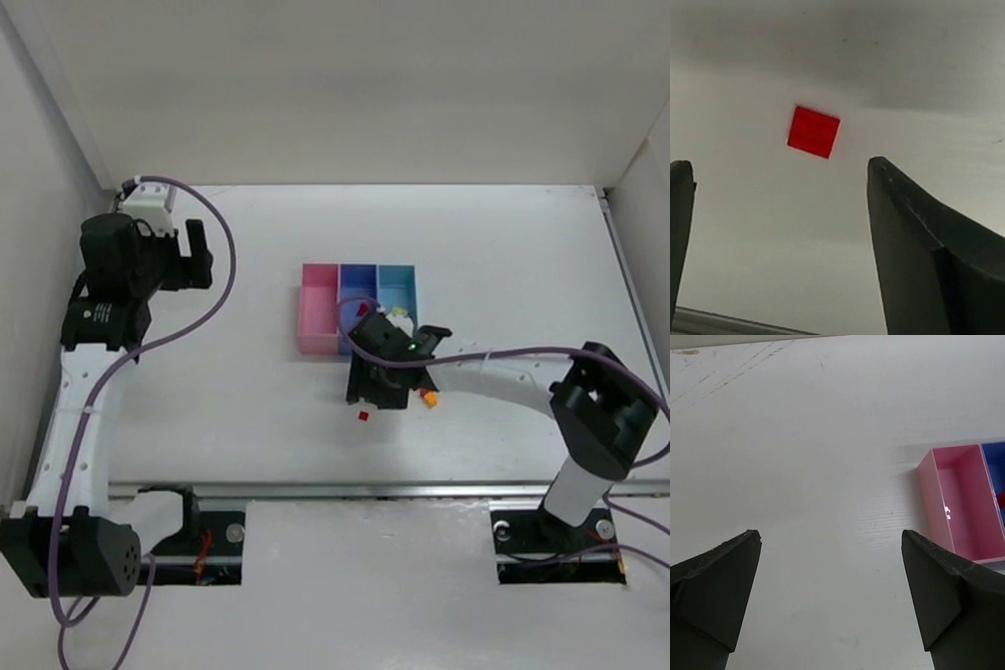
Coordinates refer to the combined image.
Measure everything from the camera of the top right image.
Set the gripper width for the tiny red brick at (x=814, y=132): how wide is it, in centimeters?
1.7 cm

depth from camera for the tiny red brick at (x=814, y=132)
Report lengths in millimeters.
179 mm

